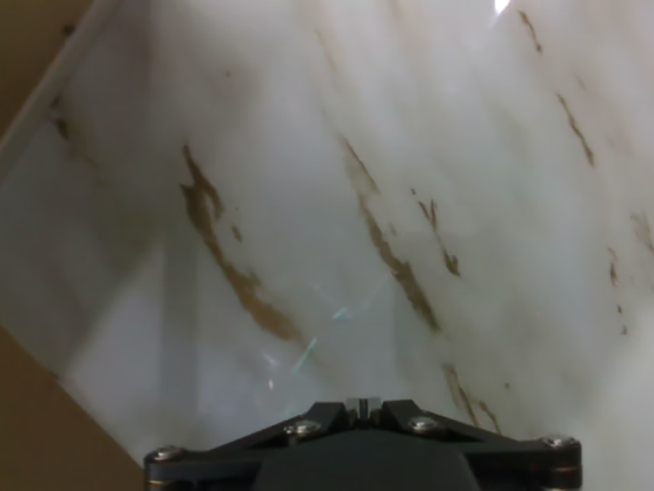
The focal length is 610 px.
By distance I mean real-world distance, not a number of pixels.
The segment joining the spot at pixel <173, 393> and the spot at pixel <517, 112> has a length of 0.22 m.
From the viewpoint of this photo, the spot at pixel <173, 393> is 0.31 m away.
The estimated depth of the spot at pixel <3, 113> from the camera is 0.29 m.
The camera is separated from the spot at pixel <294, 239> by 0.31 m.
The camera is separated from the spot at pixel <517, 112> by 0.29 m.
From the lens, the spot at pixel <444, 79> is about 0.30 m away.
